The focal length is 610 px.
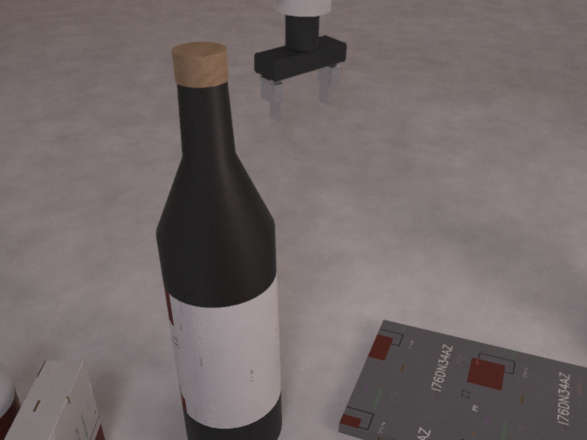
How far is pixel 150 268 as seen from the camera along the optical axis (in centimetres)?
68.2

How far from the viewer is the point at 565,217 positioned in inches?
29.97

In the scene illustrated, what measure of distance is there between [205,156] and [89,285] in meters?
0.36

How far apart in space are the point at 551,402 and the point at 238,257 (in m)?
0.30

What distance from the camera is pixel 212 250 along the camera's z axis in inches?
14.35

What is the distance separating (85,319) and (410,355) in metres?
0.32

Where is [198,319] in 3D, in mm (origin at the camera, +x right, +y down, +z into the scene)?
(-60, 63, 390)

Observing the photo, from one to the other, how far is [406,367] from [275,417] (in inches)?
5.17

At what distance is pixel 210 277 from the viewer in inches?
14.63

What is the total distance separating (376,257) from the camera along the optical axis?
69.3 cm

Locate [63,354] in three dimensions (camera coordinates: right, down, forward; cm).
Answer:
(-21.0, 12.2, 56.8)

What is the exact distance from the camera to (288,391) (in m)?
0.52

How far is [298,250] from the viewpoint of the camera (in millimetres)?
707

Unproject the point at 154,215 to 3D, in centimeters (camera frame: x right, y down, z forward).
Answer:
(-17.6, -0.6, 78.3)

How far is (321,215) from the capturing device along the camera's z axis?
777 mm

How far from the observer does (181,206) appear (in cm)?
36.6
